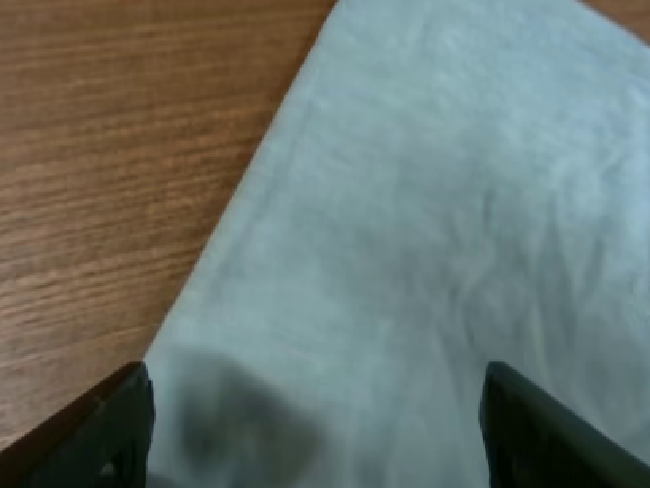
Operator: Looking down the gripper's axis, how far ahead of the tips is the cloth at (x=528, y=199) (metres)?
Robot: about 0.066 metres
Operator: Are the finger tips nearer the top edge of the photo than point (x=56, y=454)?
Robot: yes
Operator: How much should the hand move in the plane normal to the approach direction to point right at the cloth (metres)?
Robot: 0.061 metres right; 0.008 metres up
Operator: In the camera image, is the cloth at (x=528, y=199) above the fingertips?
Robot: yes
